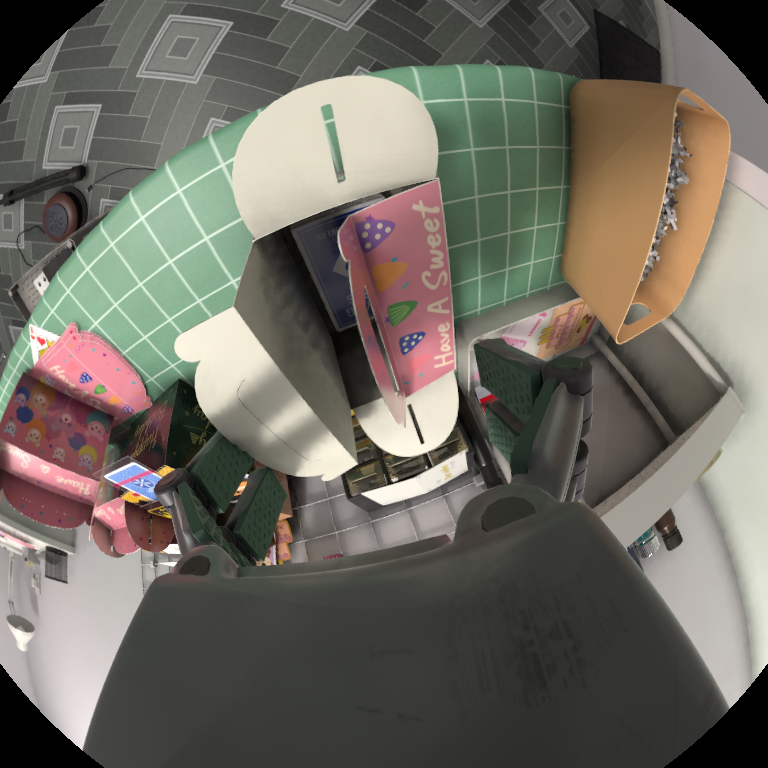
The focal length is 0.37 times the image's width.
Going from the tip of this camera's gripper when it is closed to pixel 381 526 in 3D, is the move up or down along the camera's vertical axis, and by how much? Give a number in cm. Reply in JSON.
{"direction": "down", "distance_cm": 16.3}

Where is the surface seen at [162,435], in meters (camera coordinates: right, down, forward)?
(-0.184, 0.043, 0.186)

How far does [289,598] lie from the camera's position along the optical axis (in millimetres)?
29

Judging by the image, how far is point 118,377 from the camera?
0.612 feet

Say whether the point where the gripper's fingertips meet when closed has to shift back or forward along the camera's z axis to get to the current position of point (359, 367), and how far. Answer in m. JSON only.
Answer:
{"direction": "forward", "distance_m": 0.091}

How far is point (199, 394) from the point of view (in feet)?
0.276

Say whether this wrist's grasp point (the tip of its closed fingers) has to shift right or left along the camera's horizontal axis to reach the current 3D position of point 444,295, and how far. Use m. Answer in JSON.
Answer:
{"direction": "right", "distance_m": 0.038}

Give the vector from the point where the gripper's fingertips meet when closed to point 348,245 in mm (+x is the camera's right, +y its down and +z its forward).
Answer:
(-5, -68, -40)

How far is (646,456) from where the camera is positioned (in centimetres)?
27.0

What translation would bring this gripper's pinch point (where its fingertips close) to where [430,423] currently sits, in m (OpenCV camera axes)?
(0.041, 0.007, 0.080)

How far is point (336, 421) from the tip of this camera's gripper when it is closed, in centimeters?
3.0

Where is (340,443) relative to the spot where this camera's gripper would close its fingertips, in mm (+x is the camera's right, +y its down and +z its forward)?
(-16, 9, 18)

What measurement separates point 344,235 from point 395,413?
0.298ft

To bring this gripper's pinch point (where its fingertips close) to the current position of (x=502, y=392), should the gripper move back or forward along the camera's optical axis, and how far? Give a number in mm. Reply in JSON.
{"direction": "back", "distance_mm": 28}

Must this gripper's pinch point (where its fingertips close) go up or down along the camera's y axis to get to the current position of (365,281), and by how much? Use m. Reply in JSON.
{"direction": "up", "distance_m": 0.062}

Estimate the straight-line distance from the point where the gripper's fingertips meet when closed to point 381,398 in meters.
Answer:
0.072

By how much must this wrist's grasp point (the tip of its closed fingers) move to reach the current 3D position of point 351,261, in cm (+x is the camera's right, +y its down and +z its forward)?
(-0.4, -6.3, -3.8)

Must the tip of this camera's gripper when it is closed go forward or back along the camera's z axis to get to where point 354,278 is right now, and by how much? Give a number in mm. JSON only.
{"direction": "back", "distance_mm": 35}

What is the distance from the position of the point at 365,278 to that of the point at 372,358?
0.105 feet
